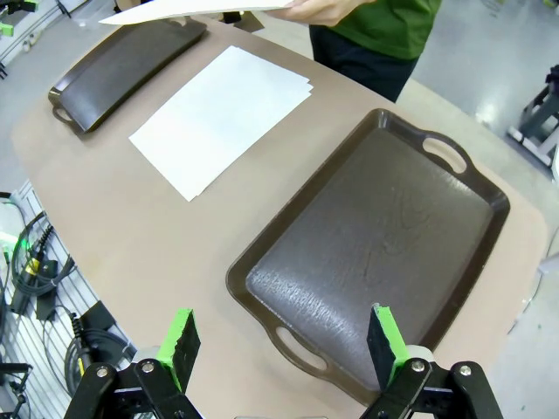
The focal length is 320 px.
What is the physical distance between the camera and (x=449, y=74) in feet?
5.23

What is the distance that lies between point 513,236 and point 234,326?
44.9cm

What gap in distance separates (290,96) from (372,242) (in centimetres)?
30.8

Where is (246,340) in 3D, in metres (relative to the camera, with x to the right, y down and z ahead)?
(-0.039, 0.172, 0.429)

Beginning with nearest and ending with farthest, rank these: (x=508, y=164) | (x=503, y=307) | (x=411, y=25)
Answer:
(x=503, y=307), (x=411, y=25), (x=508, y=164)

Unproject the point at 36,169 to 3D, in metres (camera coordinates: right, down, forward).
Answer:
(-0.598, -0.125, 0.636)

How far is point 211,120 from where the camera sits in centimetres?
58.4

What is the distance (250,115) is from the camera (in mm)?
565

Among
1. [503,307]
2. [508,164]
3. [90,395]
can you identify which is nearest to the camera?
[90,395]

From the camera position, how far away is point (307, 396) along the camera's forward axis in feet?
1.25

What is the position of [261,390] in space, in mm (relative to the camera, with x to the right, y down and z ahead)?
(-18, 237, 399)

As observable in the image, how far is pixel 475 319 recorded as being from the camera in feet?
1.22

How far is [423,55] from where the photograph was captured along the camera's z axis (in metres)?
1.68

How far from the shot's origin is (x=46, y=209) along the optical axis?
1.914 feet

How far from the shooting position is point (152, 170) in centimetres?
57.8

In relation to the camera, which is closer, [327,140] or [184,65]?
[327,140]

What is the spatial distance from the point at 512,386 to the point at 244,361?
138.1 cm

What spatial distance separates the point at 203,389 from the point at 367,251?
1.020 feet

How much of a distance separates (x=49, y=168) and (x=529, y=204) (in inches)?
39.05

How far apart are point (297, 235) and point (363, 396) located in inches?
9.60

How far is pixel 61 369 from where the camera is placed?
538 mm

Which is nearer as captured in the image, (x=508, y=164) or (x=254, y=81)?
(x=254, y=81)
